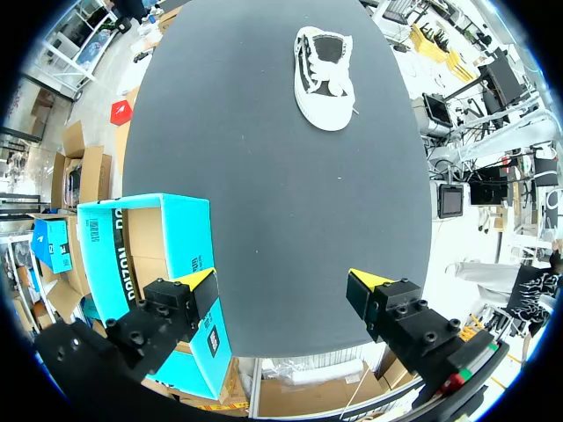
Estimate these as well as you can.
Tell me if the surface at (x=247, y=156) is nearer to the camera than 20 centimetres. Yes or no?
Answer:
No.
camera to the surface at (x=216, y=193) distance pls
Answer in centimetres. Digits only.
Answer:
31.2
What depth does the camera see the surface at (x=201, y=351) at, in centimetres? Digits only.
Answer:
18.6
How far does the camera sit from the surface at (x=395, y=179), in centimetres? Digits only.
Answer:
32.0
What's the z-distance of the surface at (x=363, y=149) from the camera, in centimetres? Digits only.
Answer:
31.8
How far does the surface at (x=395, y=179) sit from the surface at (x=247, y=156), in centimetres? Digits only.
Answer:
28.8
